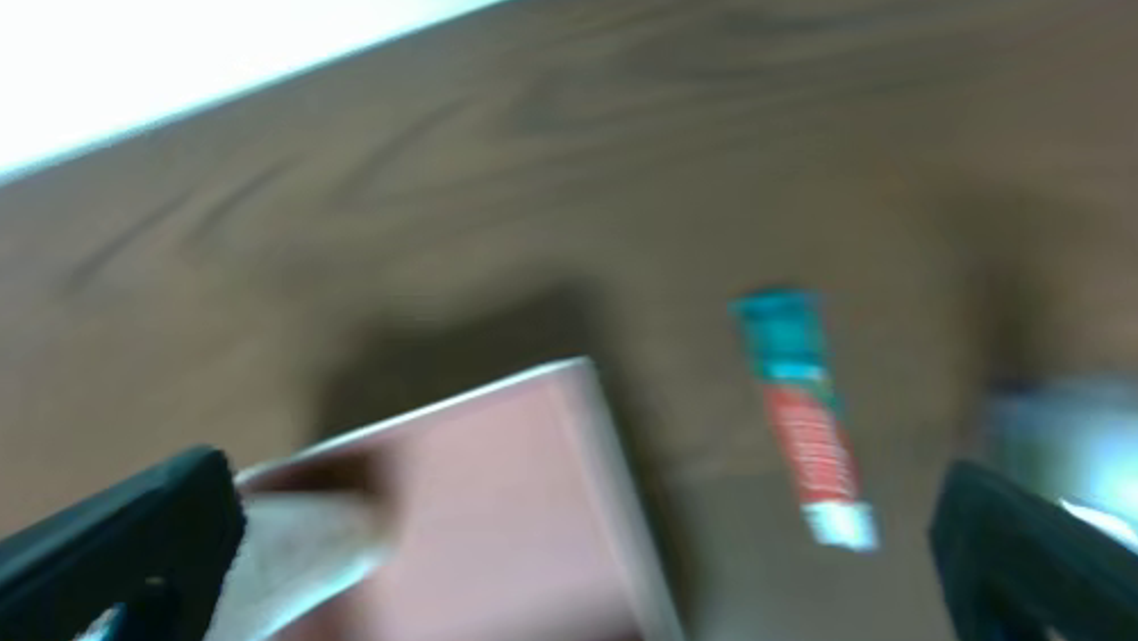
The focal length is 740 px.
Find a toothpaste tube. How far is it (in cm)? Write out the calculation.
Location: (775, 312)
Edges: (771, 289), (836, 544)
Size in pixels = √((836 − 771)² + (544 − 289)²) = 263 px
Real size ≈ 14.9 cm
Distance from the camera = focal length × real size / size in pixels = 740 × 14.9 / 263 = 41.9 cm
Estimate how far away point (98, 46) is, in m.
0.429
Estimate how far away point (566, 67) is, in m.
0.504
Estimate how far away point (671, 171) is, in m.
0.479
